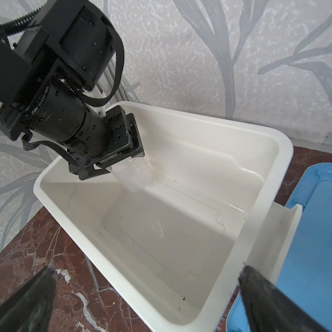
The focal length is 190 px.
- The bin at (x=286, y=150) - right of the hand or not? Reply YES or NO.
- YES
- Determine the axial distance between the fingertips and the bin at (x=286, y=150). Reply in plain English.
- Approx. 5.0 inches.
